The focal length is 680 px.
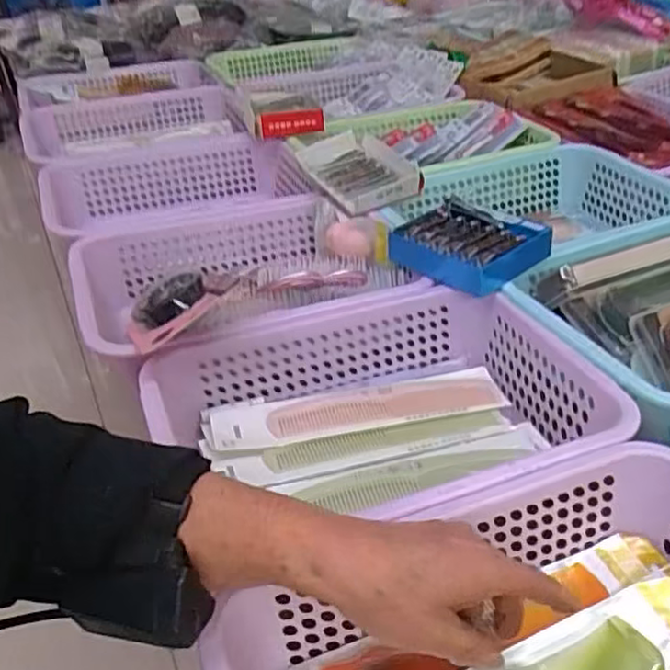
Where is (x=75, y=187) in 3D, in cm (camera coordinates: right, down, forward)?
(-36.3, -20.4, 99.2)

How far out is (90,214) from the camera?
1016 millimetres

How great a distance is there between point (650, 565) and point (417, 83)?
1054 mm

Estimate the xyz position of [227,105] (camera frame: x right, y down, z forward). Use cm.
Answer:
(-18.4, -38.9, 122.3)

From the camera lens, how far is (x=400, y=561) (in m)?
0.32

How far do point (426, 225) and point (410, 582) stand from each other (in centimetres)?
47.2

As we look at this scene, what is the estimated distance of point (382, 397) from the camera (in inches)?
24.15

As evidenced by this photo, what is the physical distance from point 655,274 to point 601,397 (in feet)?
0.57

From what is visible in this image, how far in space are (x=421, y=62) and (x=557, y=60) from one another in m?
0.26

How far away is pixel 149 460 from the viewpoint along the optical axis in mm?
359

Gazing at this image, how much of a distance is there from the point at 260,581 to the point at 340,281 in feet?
1.26

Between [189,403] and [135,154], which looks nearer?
[189,403]

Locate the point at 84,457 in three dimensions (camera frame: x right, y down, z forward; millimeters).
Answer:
(-130, 64, 350)

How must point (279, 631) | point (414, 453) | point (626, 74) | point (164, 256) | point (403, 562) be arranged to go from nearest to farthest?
1. point (403, 562)
2. point (279, 631)
3. point (414, 453)
4. point (164, 256)
5. point (626, 74)

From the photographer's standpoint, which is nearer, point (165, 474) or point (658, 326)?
point (165, 474)

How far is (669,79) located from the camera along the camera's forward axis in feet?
4.11

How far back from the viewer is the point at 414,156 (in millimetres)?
1088

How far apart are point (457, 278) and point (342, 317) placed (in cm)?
12.3

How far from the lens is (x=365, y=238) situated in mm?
791

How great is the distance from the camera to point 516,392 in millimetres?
619

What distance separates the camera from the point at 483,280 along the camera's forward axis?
0.66 metres

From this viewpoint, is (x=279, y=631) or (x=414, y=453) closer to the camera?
(x=279, y=631)

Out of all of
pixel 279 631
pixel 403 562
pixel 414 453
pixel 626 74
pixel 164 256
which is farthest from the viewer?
pixel 626 74
